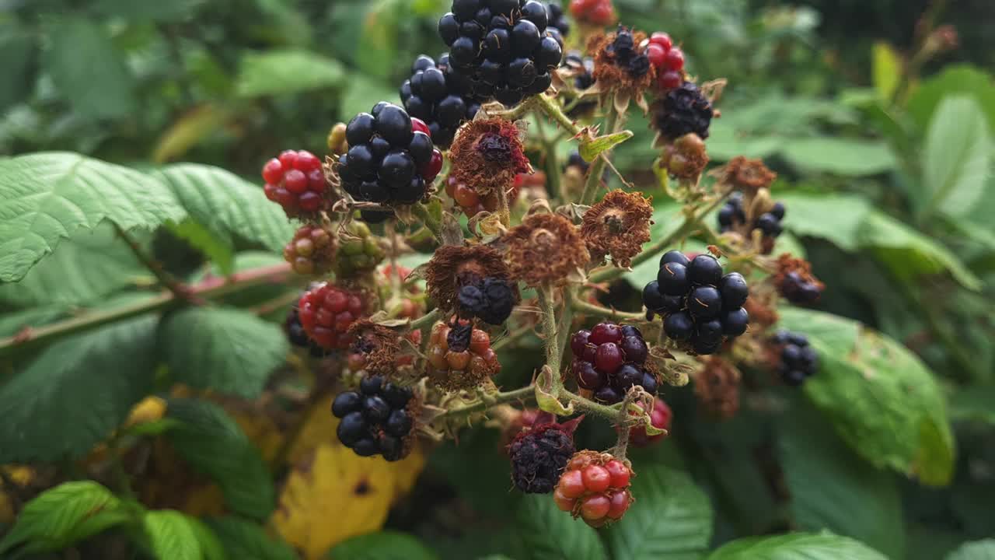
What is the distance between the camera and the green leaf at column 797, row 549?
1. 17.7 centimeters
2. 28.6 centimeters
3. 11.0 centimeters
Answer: 1
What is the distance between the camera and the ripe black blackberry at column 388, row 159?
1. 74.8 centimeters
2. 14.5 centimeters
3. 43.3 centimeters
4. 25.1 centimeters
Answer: 2
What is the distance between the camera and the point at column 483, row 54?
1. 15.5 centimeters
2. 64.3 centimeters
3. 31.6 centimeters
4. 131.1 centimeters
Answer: 1
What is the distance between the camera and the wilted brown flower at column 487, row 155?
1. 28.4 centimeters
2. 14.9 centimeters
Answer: 2
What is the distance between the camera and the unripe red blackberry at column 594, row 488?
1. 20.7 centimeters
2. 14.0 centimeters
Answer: 2
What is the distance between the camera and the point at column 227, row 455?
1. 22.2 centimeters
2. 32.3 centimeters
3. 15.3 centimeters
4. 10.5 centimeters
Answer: 1
